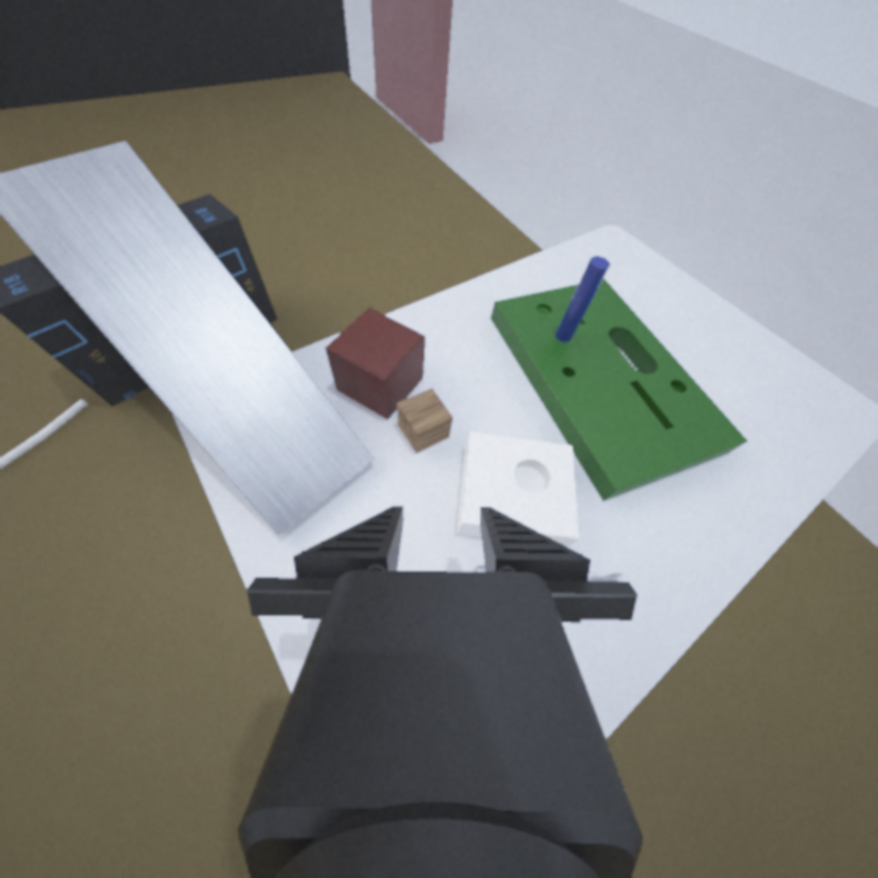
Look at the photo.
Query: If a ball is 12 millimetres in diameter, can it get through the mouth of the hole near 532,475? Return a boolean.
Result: true
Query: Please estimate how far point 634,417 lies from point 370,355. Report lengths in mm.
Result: 166 millimetres
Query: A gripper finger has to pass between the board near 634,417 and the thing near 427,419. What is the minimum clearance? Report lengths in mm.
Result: 71 millimetres
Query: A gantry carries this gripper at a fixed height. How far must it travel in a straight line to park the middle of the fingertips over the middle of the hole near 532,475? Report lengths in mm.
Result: 65 millimetres
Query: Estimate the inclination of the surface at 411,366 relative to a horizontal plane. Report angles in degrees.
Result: 90 deg
